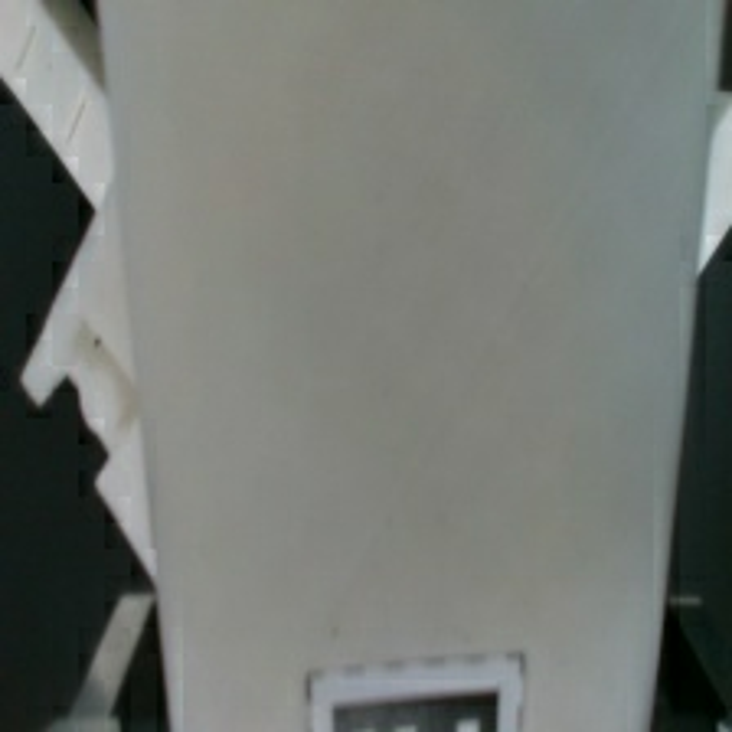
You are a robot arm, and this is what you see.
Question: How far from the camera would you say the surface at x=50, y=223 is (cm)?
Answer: About 21.2 cm

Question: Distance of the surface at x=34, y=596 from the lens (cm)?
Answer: About 24.2 cm

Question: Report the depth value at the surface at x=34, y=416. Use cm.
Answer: About 22.6 cm

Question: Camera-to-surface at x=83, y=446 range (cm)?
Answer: About 23.0 cm

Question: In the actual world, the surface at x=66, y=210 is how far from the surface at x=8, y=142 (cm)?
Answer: About 2.6 cm

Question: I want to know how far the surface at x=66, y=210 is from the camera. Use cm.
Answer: About 21.1 cm

